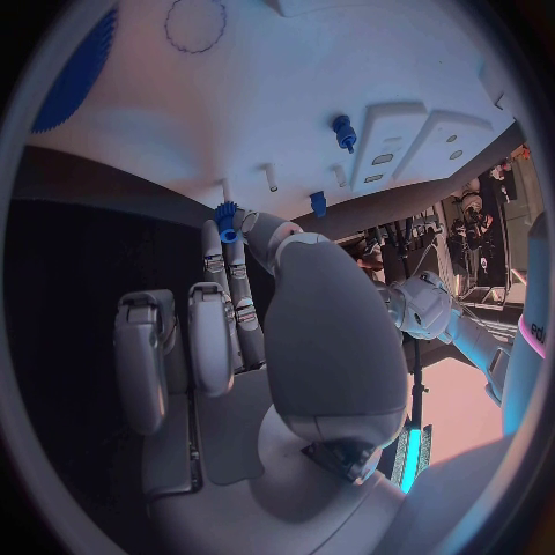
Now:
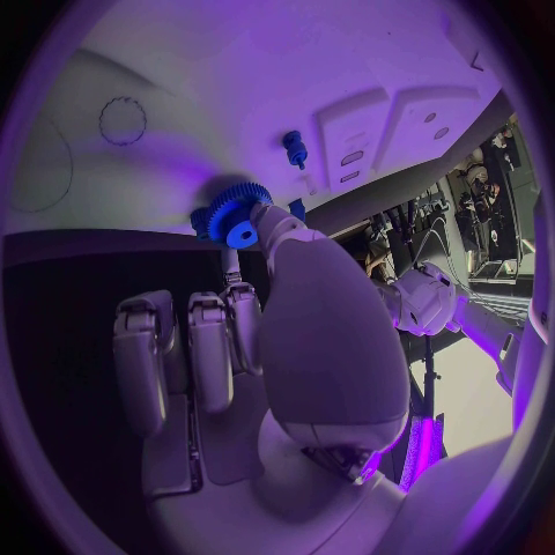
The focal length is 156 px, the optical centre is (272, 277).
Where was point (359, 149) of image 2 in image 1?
[391, 152]
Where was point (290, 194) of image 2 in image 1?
[315, 185]
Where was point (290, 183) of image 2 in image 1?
[321, 171]
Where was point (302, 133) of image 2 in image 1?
[351, 121]
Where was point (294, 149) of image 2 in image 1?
[344, 133]
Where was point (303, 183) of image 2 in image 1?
[333, 174]
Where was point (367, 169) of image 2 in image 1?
[389, 174]
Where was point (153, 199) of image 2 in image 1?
[183, 143]
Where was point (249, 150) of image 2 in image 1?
[302, 121]
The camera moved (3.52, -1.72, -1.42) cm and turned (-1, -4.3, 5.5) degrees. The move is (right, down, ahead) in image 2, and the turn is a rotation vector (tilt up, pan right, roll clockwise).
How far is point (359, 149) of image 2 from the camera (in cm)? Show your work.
Match in image 1: (391, 152)
Lens distortion: too large to triangulate
Depth by eye ~ 11.3 cm
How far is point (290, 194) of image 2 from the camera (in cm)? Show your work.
Match in image 1: (315, 185)
Lens distortion: too large to triangulate
Depth by eye ~ 18.5 cm
